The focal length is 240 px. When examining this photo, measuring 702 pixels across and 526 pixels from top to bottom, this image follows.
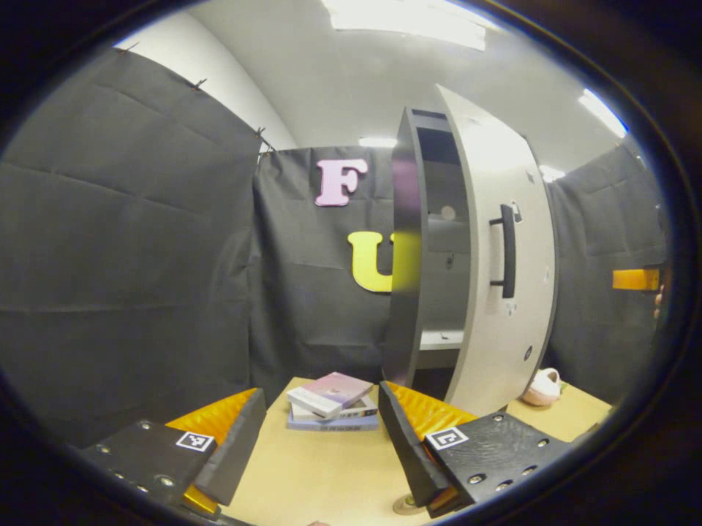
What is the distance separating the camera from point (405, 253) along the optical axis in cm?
61.5

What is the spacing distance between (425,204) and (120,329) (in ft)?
2.981

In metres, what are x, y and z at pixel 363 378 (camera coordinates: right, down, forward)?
(0.079, 0.613, 0.973)

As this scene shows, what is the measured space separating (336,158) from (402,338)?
1.233 meters

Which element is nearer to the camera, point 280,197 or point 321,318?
point 321,318

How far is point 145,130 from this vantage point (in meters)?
0.437

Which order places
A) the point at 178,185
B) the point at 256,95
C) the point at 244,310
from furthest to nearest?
the point at 256,95
the point at 244,310
the point at 178,185

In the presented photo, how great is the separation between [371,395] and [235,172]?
1.306m

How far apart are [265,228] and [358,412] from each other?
1.044m

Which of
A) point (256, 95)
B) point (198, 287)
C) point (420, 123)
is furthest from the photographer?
point (256, 95)

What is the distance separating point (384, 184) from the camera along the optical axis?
4.147ft

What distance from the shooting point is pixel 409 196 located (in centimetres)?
56.3

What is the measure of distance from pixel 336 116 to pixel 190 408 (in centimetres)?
346.7

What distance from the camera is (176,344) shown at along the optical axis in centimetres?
62.4

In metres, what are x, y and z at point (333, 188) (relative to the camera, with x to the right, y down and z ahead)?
(-0.092, -0.479, 1.265)

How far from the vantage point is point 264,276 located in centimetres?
110.7

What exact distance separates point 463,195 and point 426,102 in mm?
2295

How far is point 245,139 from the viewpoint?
3.595 ft

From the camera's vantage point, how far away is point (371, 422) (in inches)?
20.76

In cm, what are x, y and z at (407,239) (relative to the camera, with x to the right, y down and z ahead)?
(14.9, -7.0, 59.5)

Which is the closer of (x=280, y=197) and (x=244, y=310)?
(x=244, y=310)

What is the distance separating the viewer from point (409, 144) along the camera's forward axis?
521 millimetres

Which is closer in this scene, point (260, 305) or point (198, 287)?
point (198, 287)
